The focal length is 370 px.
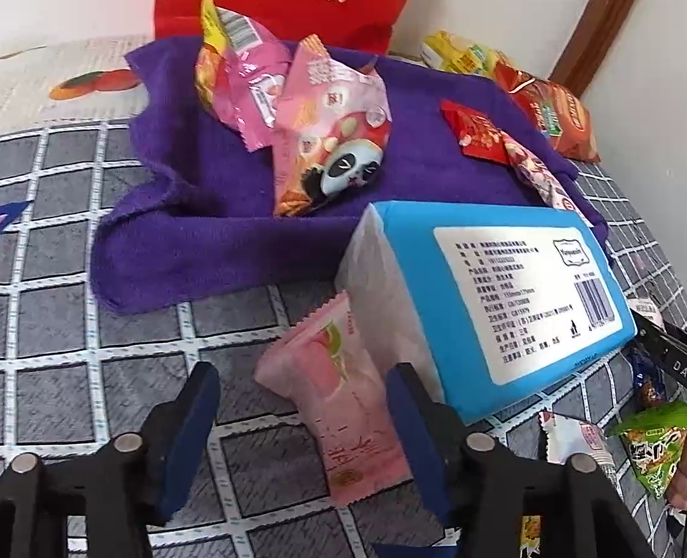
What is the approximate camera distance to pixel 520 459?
0.236 ft

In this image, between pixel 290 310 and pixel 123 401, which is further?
pixel 290 310

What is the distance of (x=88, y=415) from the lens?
11.3cm

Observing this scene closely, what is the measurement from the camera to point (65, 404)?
11.1 cm

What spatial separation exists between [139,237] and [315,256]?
0.254 feet

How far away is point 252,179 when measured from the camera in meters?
0.204

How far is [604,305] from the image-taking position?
160 millimetres

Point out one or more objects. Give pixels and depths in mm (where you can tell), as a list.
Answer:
- pink peach snack packet (339, 400)
- blue tissue pack (503, 298): 134 mm
- red packet (476, 130): 301 mm
- purple towel (225, 195): 191 mm

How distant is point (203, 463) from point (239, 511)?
0.075ft

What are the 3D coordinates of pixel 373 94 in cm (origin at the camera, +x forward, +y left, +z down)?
(16.4, -1.6, -8.9)

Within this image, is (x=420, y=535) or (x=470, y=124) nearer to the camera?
(x=420, y=535)

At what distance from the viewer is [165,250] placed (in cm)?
13.4

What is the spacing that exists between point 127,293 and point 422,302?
119 millimetres

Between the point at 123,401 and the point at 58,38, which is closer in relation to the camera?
the point at 123,401

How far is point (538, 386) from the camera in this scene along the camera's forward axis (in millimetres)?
123

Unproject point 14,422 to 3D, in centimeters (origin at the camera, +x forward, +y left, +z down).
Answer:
(9.7, 13.0, 5.9)

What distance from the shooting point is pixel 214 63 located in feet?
0.588

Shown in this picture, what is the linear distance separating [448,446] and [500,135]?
308mm
